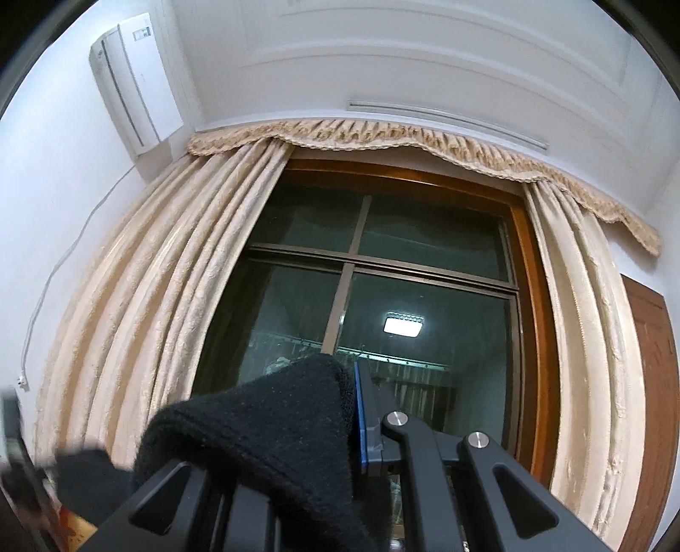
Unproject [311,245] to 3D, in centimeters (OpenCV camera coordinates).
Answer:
(-14.8, -22.6, 114.0)

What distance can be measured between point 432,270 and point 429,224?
1.015ft

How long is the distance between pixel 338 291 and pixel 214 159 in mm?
1009

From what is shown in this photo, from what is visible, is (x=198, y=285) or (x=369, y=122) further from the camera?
(x=369, y=122)

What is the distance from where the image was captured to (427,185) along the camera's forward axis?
1.158 meters

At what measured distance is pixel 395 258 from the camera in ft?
3.560

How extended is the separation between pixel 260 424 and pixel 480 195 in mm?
1364

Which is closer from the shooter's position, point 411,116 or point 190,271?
point 190,271

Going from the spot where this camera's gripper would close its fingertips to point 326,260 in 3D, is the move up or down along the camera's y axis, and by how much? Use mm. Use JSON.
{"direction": "up", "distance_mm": 181}

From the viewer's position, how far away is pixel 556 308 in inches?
27.26

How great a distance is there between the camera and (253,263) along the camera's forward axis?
43.77 inches

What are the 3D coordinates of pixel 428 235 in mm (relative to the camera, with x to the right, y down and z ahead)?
(387, -279, 1145)

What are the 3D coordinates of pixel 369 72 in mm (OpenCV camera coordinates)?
(129, -1177, 995)

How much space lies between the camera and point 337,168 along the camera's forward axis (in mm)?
1219

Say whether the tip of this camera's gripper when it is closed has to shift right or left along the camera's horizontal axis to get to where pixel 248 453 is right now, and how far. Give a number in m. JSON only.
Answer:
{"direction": "left", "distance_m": 0.024}

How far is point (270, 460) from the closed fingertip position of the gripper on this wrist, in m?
0.079

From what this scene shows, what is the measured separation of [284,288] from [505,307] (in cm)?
92.3

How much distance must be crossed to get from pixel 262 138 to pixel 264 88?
412 mm

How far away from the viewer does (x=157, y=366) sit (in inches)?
24.74

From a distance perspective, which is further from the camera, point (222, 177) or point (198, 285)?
point (222, 177)

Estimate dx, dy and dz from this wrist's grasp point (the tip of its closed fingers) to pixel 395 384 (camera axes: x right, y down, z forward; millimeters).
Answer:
(169, 256, 693)

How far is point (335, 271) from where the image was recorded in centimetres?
106.1

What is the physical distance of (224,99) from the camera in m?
1.216

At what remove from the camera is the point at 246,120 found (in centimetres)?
128.7

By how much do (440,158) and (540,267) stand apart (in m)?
0.690
